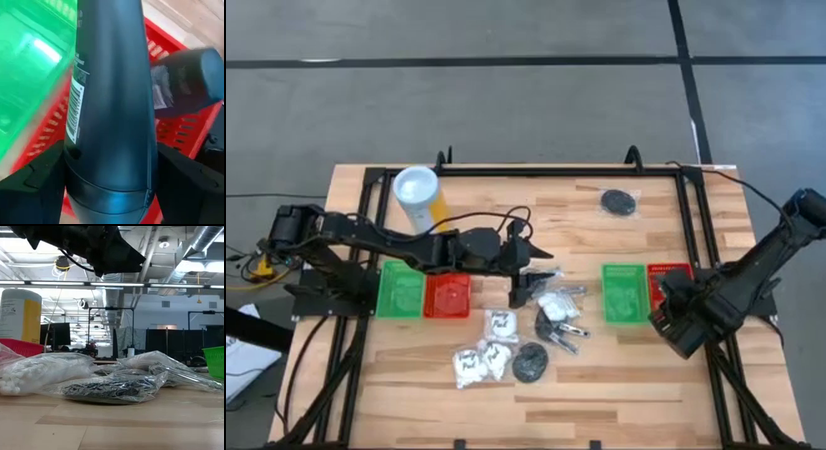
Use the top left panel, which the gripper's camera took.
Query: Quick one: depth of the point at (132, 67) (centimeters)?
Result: 6.5 centimetres
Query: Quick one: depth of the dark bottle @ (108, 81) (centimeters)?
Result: 6.4 centimetres
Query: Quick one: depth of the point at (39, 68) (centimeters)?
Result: 18.6 centimetres
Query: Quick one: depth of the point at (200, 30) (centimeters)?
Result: 23.9 centimetres
